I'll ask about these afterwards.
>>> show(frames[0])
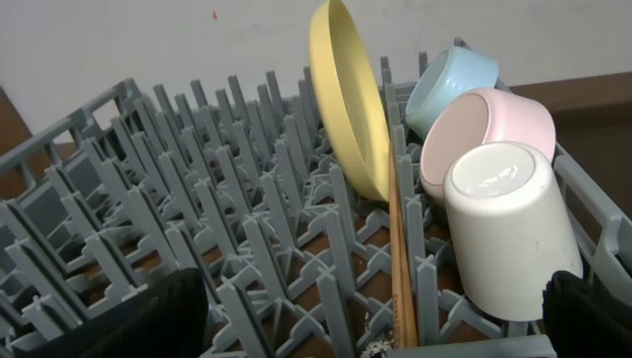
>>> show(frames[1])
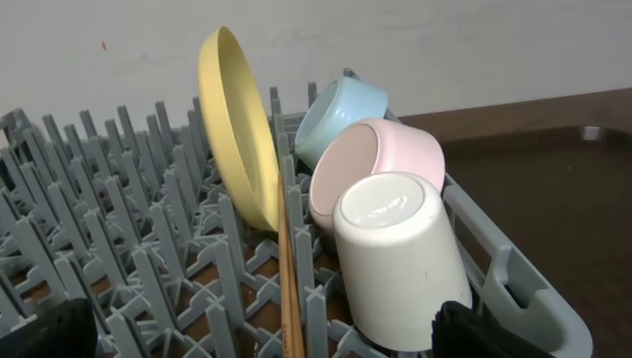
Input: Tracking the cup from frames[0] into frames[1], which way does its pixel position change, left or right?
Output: Left.
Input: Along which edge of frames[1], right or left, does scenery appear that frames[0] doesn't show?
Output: Right.
